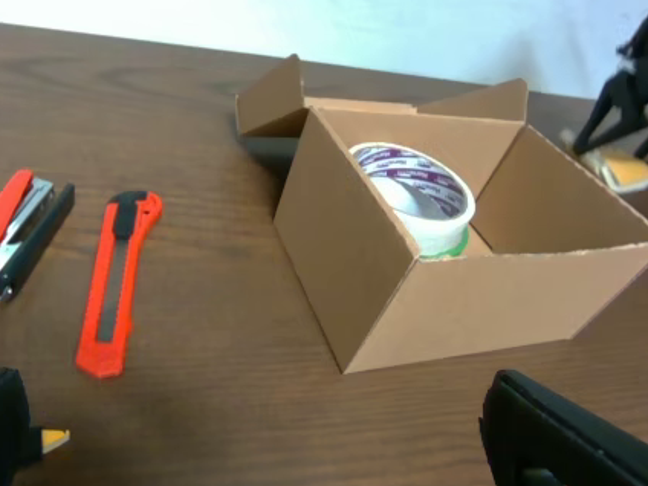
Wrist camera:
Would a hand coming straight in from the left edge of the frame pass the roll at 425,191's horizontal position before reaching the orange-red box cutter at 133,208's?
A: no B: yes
A: no
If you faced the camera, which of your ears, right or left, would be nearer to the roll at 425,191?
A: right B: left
B: left
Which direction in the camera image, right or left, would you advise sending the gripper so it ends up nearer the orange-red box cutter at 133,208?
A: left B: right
A: left
